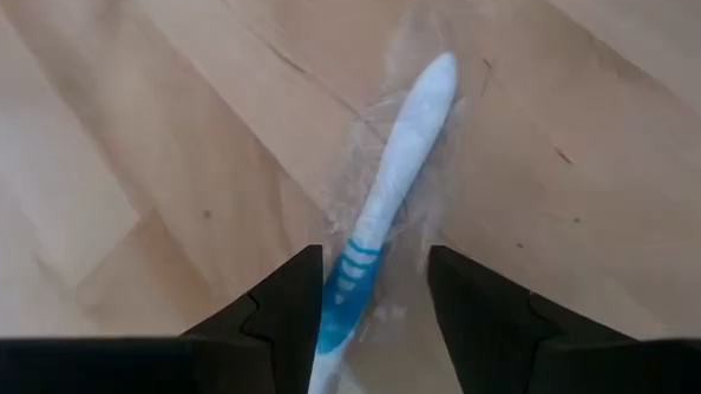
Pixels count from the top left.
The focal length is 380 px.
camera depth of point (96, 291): 14.0 centimetres
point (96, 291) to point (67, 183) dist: 4.6 centimetres
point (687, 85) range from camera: 10.4 centimetres
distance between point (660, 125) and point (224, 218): 13.3 centimetres
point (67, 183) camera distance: 15.0 centimetres
